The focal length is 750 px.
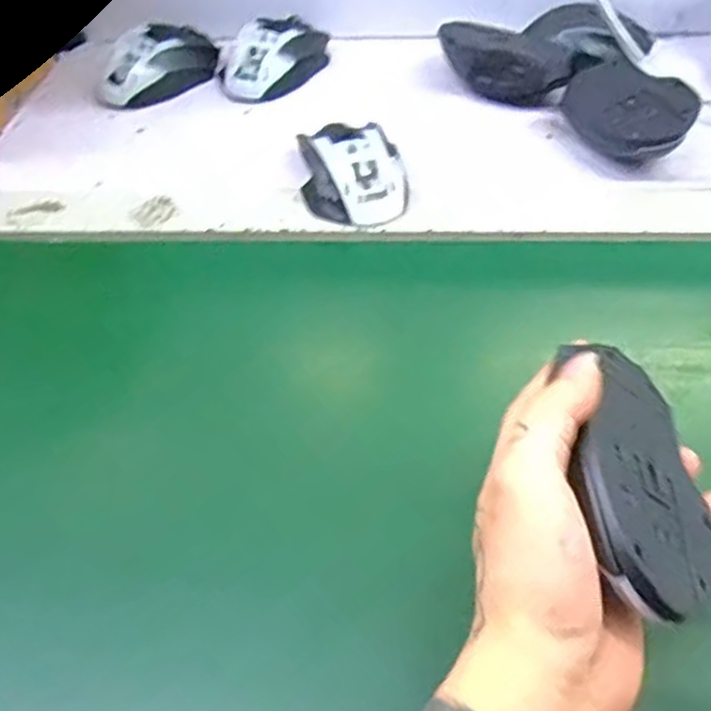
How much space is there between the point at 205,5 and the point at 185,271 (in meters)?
0.308

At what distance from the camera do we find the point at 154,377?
55.6cm

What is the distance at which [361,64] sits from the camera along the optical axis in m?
0.676

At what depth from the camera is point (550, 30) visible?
645mm

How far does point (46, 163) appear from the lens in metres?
0.591

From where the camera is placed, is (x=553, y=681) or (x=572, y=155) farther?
(x=572, y=155)

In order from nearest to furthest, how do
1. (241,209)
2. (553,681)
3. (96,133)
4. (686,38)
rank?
(553,681)
(241,209)
(96,133)
(686,38)

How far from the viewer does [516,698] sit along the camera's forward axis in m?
0.236

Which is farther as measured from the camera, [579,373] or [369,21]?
[369,21]

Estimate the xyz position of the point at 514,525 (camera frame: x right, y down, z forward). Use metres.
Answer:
(0.053, 0.057, 0.250)

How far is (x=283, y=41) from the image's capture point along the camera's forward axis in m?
0.651

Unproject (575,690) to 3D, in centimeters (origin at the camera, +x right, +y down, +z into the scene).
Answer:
(7.0, 10.7, 24.1)

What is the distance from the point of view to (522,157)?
1.939 ft

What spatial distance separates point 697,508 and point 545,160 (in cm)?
35.4

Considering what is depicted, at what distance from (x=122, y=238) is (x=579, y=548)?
398 millimetres

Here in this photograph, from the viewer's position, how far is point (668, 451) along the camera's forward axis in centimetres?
30.7

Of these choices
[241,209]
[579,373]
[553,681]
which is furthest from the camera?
[241,209]

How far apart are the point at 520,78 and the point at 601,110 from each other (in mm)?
78

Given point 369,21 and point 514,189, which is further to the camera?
point 369,21

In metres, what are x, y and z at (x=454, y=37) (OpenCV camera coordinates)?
(0.081, -0.259, 0.612)

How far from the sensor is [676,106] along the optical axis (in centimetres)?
53.2

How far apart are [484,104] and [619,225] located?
0.169 meters

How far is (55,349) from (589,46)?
0.497 meters
